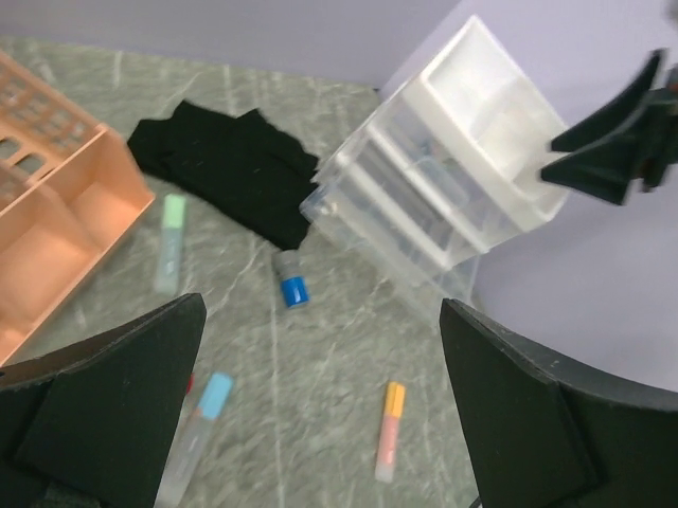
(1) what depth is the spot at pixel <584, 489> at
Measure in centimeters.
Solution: approximately 6.6 centimeters
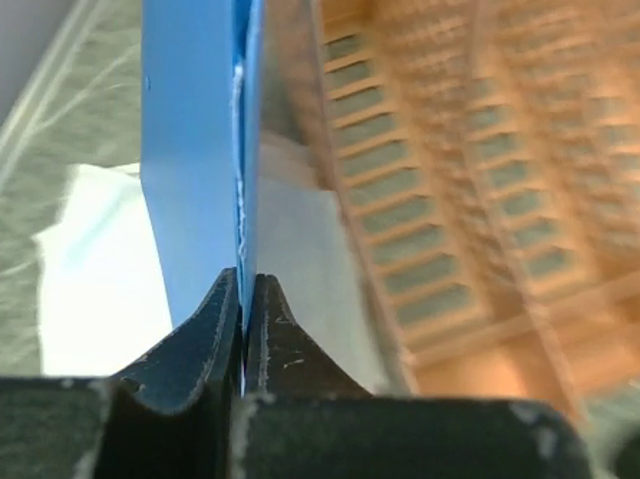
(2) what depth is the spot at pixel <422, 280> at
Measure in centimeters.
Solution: approximately 42.3 centimeters
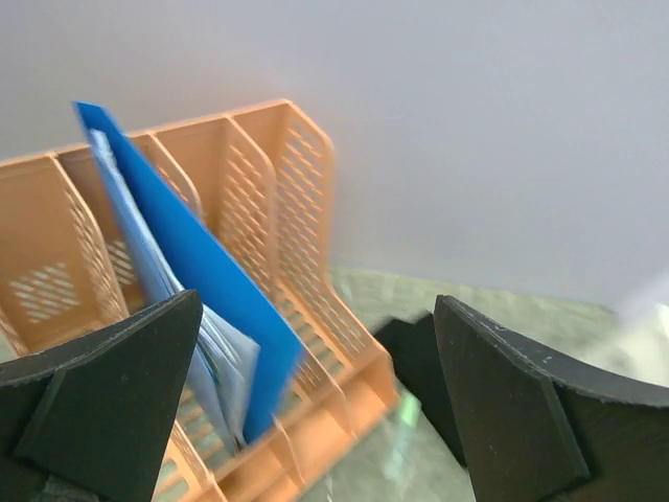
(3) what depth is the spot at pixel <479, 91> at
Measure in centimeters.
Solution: approximately 46.0 centimeters
